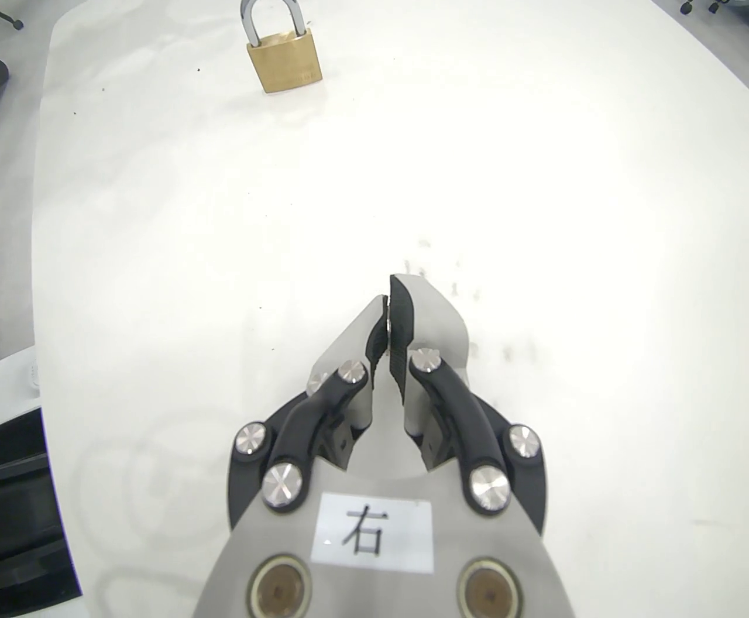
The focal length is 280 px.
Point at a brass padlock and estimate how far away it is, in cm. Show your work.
Pixel: (284, 55)
Opposite edges: (247, 49), (311, 33)
Span in pixels = √((311 - 247)² + (49 - 33)²) = 66 px
Actual span ≈ 4.5 cm
Depth = focal length · actual span / span in pixels = 280 · 4.5 / 66 = 19.1 cm
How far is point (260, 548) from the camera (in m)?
0.05
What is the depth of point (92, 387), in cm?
14.6
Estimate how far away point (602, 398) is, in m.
0.13
